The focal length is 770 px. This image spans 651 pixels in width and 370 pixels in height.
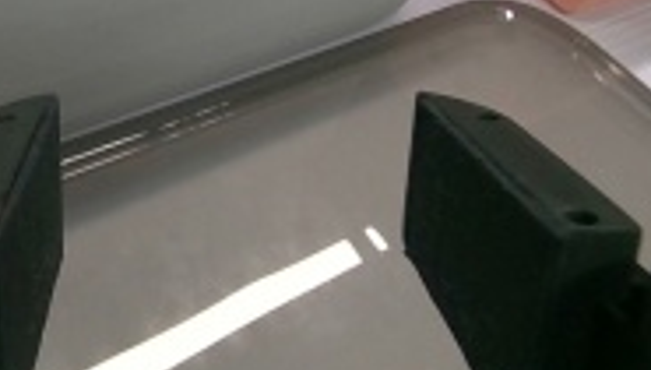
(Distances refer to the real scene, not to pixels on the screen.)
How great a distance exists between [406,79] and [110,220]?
0.369ft

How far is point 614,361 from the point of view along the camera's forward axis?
0.261 feet

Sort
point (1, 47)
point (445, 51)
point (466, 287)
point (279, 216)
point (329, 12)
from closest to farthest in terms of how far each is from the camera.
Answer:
point (466, 287), point (1, 47), point (279, 216), point (329, 12), point (445, 51)

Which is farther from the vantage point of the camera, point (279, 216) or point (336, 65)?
point (336, 65)

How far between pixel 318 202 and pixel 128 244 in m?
0.054

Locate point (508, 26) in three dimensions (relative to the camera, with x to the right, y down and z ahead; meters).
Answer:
(0.063, -0.057, 0.286)

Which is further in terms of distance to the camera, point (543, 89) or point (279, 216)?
point (543, 89)

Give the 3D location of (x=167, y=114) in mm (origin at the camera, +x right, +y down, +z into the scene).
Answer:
(-43, -19, 205)

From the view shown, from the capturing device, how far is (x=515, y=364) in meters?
0.084

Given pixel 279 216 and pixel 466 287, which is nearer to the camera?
pixel 466 287

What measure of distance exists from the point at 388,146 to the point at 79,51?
103 millimetres

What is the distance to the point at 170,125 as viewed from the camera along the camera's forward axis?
20.5 centimetres

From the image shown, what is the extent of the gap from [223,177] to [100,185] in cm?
3.3

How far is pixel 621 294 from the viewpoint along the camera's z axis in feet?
0.257

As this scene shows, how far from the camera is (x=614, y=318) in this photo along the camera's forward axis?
0.078 m

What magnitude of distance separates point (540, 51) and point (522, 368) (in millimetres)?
218

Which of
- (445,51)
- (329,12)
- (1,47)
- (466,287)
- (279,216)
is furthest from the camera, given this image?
(445,51)

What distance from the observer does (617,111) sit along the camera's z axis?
0.276 metres

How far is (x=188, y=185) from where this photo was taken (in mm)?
198

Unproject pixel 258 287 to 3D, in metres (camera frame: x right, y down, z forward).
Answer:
(-0.017, 0.024, 0.188)

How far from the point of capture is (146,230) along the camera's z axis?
7.29 inches

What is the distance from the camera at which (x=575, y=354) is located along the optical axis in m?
0.080

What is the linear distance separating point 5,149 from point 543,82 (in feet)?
0.726
